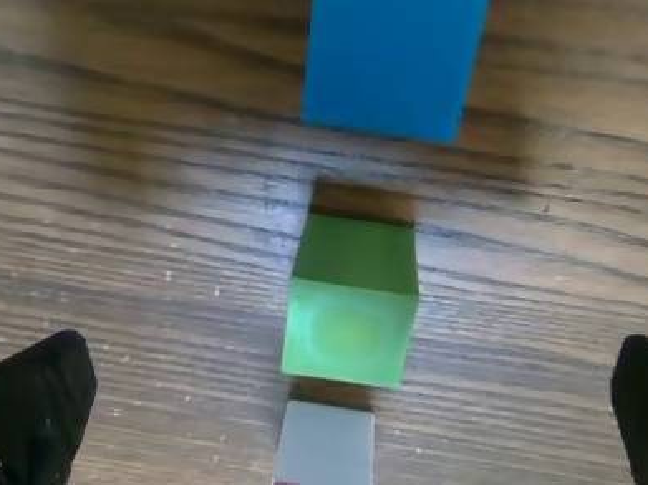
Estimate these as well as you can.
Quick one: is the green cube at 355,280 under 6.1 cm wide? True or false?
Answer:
true
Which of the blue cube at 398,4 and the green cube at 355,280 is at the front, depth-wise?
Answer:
the blue cube
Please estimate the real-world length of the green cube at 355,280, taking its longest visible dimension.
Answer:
around 3.5 cm
